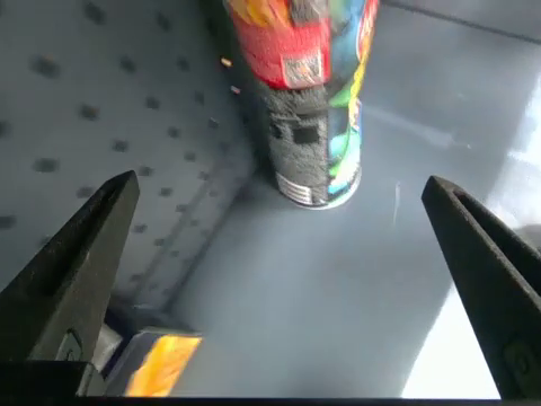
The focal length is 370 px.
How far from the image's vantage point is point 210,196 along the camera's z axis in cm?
26.0

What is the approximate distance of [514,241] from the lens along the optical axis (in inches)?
3.66

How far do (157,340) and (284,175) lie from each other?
131 millimetres

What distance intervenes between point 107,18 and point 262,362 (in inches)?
8.50

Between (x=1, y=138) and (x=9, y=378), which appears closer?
(x=9, y=378)

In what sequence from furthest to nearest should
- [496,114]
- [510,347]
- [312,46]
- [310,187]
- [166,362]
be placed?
[496,114] > [310,187] > [166,362] > [312,46] > [510,347]

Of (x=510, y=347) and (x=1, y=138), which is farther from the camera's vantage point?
(x=1, y=138)

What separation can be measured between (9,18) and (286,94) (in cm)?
10.6

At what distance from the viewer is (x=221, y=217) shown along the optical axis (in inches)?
11.21

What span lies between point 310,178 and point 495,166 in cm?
14.5

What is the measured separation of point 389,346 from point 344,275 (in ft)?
0.176

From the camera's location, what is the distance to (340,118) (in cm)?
18.6

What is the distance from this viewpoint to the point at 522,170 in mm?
276

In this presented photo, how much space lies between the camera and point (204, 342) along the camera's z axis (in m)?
0.254

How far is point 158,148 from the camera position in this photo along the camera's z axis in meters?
0.191

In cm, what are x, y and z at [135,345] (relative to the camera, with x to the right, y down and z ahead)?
(-6.3, 6.7, 16.6)

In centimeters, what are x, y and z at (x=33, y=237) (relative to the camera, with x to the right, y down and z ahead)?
(-9.6, 1.4, 14.2)

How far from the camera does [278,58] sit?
0.149 metres

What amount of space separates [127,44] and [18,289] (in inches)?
4.27

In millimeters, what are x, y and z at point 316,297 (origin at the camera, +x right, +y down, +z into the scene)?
(32, 66, 258)

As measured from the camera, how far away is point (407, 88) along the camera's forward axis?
31.3 cm

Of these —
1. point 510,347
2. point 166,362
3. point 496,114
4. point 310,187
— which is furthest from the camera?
point 496,114
